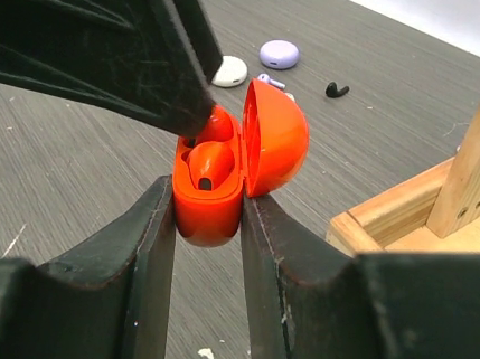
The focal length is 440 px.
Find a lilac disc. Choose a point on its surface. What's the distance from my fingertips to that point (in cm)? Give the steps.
Where the fingertips would meet: at (208, 187), depth: about 14.9 cm
Lilac disc: at (279, 54), depth: about 53.8 cm
Ahead = object depth - fingertip depth = 53.8 - 14.9 = 38.9 cm
Right of the fingertips: about 8.1 cm
Down from the fingertips: about -11.6 cm
Distance = sqrt(ahead^2 + right^2 + down^2) = sqrt(38.9^2 + 8.1^2 + (-11.6)^2) = 41.4 cm
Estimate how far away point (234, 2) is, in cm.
70.7
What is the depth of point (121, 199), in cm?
38.1
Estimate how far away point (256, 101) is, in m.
0.13
